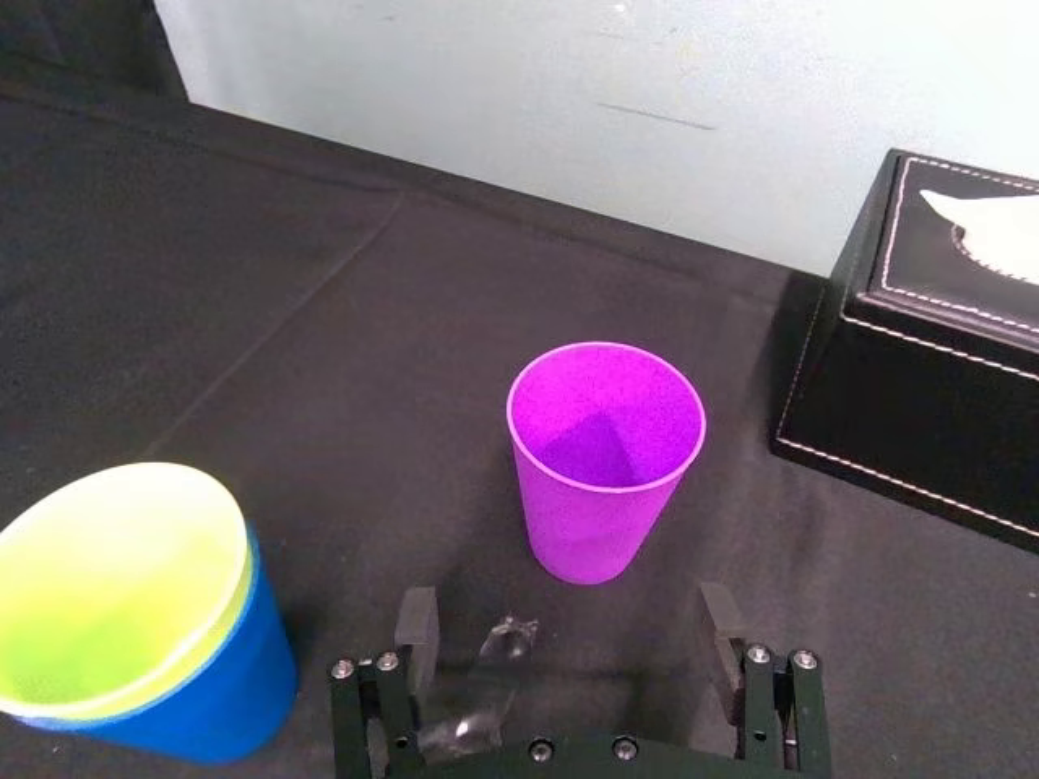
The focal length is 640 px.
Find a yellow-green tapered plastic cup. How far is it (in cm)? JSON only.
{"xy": [127, 567], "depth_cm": 18.3}
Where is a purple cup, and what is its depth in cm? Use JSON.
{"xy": [607, 422], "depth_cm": 25.0}
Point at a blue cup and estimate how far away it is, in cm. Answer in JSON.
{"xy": [232, 705], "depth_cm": 17.5}
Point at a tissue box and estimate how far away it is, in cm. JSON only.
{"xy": [914, 398], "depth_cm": 24.2}
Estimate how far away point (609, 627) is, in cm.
24.2
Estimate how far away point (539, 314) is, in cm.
35.8
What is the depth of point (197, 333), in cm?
34.1
